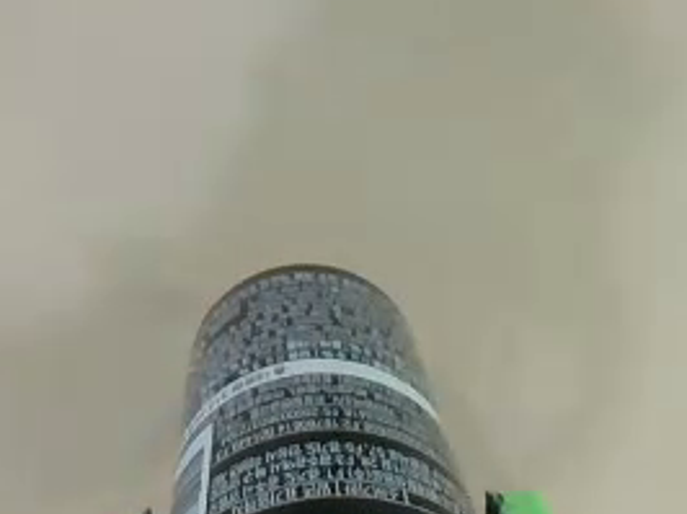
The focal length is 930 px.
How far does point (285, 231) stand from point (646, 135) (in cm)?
11.0

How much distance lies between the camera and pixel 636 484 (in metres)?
0.294

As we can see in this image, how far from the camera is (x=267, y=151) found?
0.857 feet

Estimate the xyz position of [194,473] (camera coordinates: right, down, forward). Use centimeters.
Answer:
(-2.5, 3.6, 15.2)

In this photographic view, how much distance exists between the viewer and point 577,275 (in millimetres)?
274

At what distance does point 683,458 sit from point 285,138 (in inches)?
6.56

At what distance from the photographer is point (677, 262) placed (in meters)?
0.275

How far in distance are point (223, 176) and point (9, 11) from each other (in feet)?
0.257

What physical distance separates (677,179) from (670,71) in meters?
0.033

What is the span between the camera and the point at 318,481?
0.133m

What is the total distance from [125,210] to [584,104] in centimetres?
13.6

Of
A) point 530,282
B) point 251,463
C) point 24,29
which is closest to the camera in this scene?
point 251,463

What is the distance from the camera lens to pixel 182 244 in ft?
0.875

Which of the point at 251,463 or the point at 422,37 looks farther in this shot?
the point at 422,37

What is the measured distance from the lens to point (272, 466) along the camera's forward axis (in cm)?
13.8

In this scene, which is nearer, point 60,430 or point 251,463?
point 251,463

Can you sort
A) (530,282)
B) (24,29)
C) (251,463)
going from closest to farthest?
(251,463), (24,29), (530,282)

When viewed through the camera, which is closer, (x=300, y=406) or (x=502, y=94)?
(x=300, y=406)

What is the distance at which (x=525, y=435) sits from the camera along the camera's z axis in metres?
0.287

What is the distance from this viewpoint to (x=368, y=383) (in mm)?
163

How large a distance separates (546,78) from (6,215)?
0.162 m

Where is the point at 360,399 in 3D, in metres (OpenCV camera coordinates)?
(0.003, 0.024, 0.156)

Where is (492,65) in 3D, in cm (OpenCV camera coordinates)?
(4.2, -5.4, 25.8)
